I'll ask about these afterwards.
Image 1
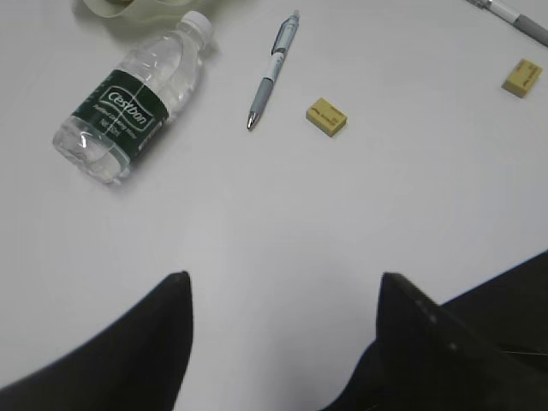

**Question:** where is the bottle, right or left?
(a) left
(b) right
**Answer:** a

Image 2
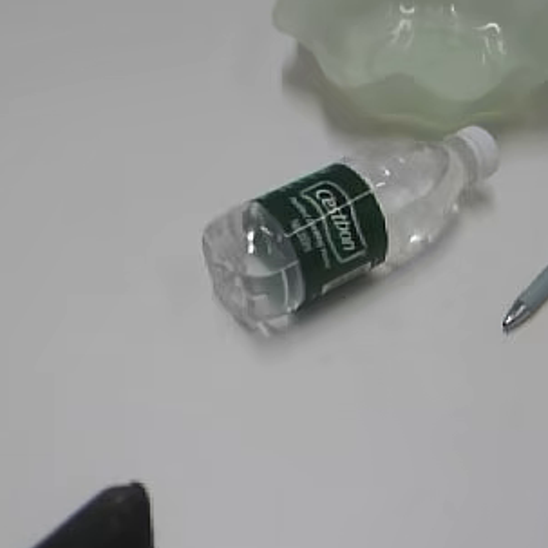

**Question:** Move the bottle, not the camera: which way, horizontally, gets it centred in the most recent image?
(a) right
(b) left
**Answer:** b

